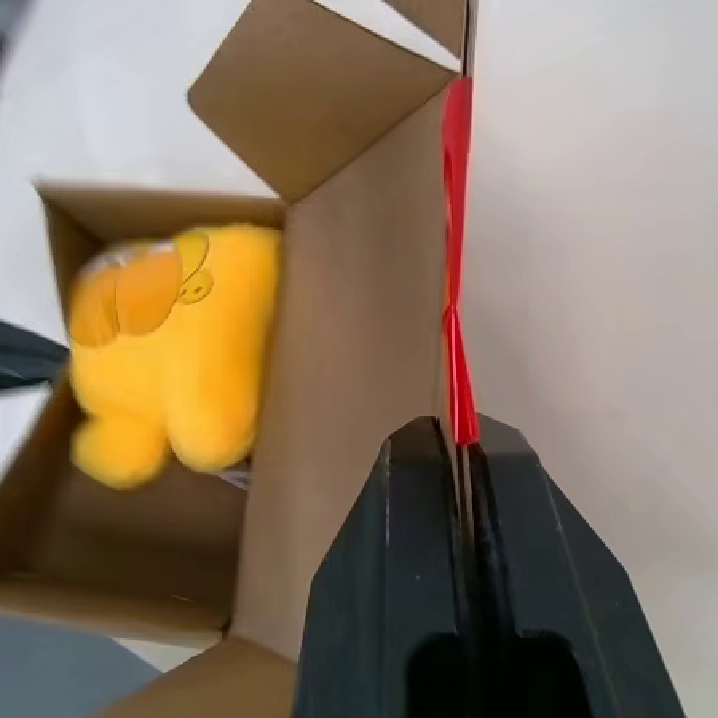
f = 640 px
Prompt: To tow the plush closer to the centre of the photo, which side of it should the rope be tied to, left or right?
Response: right

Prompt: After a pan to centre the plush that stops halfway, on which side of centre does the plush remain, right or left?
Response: left

